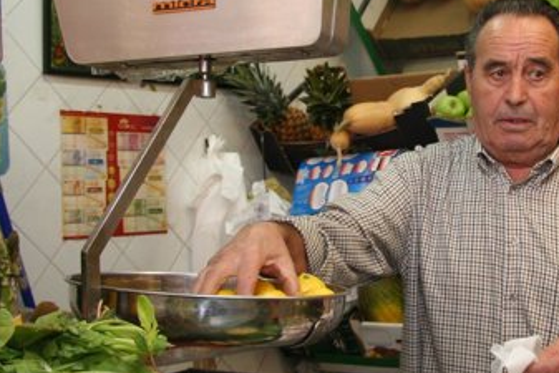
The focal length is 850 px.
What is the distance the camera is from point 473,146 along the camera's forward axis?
2.32 meters

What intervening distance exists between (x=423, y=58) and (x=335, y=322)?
286 cm

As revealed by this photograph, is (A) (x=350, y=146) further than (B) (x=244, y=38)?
Yes

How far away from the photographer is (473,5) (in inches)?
142

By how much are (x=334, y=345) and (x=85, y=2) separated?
227cm

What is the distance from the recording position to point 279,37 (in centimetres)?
139

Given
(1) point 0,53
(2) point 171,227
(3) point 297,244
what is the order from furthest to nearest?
(2) point 171,227 → (1) point 0,53 → (3) point 297,244

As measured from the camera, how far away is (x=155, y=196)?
3.63 meters

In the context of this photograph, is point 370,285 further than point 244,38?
Yes

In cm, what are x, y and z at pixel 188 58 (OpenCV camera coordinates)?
(-15, -22, 147)

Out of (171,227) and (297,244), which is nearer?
(297,244)

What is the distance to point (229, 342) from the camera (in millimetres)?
1246

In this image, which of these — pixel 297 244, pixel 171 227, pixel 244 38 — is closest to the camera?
pixel 244 38

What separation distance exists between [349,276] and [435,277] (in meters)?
0.22

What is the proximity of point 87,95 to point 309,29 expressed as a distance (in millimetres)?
2138

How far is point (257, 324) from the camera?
48.6 inches

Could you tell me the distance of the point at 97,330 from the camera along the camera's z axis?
1035mm

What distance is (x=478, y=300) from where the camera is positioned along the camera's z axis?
83.7 inches

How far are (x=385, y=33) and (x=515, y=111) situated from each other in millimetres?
2025

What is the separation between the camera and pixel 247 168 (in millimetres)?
4134

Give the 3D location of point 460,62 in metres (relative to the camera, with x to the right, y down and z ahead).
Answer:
(0.78, -0.54, 3.60)

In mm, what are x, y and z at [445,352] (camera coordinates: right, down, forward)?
(419, 418, 2155)

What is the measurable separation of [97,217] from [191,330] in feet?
7.28
